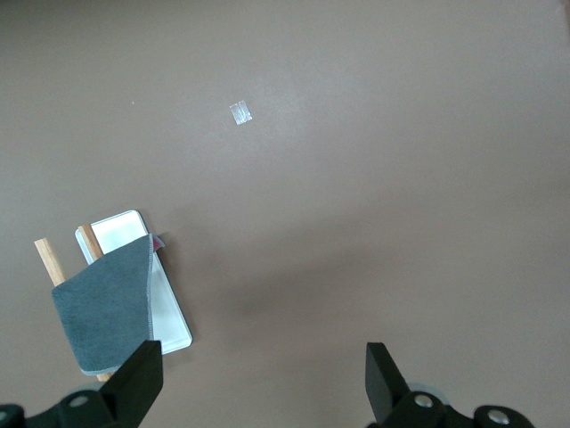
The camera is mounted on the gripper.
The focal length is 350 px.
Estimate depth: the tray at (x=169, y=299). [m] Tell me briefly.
The tray at (x=169, y=299) is at a depth of 0.560 m.

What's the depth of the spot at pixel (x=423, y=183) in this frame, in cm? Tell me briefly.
Looking through the camera, the spot at pixel (x=423, y=183) is about 53.4 cm away.

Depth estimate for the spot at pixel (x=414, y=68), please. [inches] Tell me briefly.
Looking through the camera, the spot at pixel (x=414, y=68) is about 19.9 in away.

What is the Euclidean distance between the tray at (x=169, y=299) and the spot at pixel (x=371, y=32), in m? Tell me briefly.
From the tray at (x=169, y=299) to the spot at pixel (x=371, y=32) it is 0.514 m.

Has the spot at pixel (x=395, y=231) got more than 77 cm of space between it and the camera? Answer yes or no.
No

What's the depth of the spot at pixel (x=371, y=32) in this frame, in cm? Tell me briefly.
The distance between the lens and the spot at pixel (x=371, y=32) is 49.8 cm.

